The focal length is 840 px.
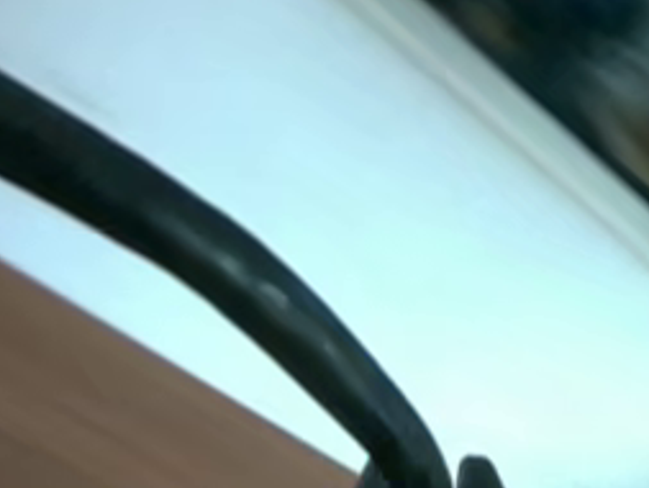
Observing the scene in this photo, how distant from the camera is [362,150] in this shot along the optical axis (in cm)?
66.5

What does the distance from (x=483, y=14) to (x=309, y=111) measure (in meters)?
0.176

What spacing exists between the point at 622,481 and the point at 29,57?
68.9cm

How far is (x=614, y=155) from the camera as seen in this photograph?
0.724 metres

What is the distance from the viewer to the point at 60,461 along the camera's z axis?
2.150 ft

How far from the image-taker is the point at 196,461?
740mm

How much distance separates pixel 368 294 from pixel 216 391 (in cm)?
18.3

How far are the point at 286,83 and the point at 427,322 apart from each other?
25.5cm

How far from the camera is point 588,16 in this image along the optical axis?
69.4 centimetres

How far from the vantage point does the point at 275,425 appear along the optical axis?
835 mm

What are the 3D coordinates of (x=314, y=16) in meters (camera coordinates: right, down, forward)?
(-0.006, -0.166, 0.609)

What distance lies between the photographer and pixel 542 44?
0.705 metres

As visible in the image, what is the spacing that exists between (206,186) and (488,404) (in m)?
0.344

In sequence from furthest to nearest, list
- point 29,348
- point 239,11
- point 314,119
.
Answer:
point 29,348 > point 314,119 > point 239,11

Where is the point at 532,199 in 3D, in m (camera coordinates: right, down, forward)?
(0.174, -0.038, 0.681)

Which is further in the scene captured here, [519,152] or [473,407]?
[473,407]

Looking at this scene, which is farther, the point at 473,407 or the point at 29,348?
the point at 473,407

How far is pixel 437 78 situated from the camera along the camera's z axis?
24.79 inches

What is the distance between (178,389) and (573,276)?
1.211ft

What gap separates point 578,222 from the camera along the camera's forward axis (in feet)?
2.267

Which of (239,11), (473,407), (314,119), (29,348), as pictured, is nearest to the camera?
(239,11)

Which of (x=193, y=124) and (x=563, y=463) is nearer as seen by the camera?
(x=193, y=124)

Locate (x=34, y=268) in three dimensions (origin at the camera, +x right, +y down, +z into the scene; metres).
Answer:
(-0.240, 0.019, 0.747)
